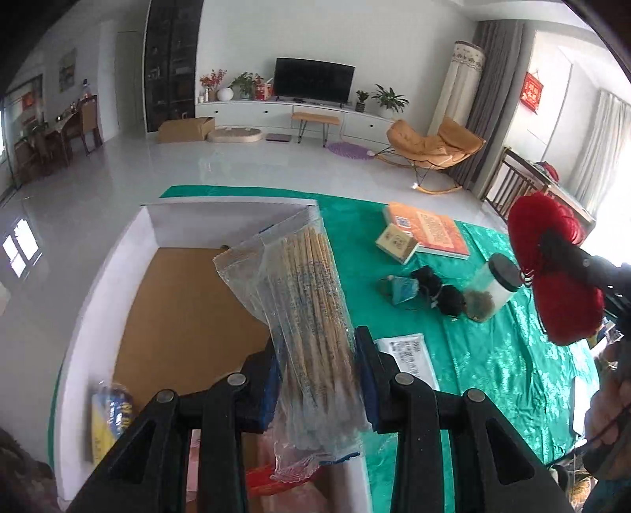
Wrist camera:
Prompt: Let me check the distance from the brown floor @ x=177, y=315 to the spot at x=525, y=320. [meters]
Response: It comes to 0.695 meters.

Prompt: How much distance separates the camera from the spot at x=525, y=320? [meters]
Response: That's 0.404 meters.

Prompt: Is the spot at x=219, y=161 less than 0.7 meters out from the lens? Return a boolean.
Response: False

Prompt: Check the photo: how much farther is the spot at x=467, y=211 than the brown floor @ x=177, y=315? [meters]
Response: The spot at x=467, y=211 sits 1.589 meters further back.

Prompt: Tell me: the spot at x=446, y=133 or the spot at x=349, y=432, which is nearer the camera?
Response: the spot at x=349, y=432

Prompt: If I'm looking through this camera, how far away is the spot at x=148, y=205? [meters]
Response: It's roughly 0.326 meters from the lens.

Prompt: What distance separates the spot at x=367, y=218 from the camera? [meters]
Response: It's 0.548 meters away.

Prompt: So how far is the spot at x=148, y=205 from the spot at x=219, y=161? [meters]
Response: About 1.818 meters, straight-line.

